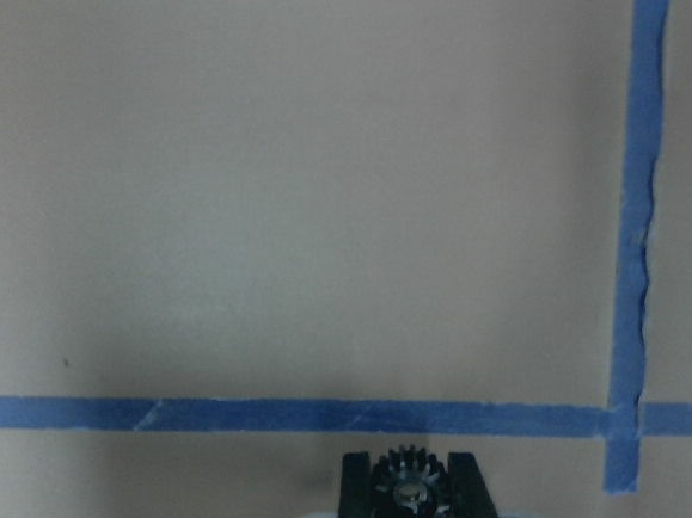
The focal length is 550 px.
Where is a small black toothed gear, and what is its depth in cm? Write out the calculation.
Pixel: (408, 480)
Opposite edges: (372, 491), (448, 491)
Apparent span = 448 - 372 = 76 px
Real span ~ 2.0 cm
Distance from the camera = focal length * real span / apparent span = 550 * 2.0 / 76 = 14.5 cm
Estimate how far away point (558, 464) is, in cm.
18.6
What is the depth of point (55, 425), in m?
0.190
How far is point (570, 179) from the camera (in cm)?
17.6
